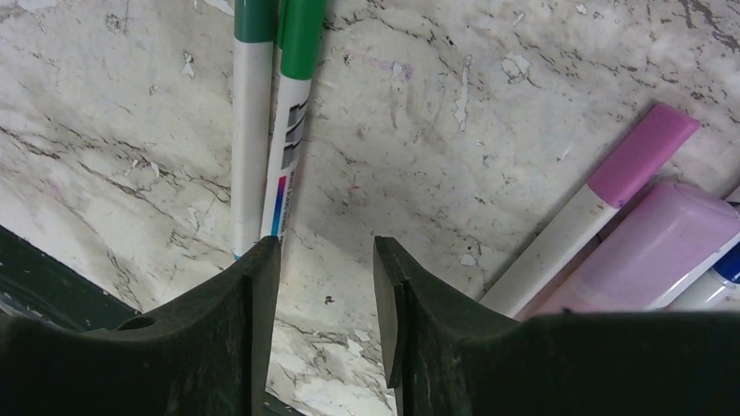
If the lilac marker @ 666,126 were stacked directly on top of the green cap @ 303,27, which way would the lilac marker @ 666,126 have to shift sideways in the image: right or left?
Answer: left
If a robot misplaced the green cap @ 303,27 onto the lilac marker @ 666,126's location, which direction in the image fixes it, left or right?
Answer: left
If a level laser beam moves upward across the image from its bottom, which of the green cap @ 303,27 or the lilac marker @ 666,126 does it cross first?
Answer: the lilac marker
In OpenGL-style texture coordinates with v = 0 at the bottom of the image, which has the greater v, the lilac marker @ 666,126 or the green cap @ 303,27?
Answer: the green cap
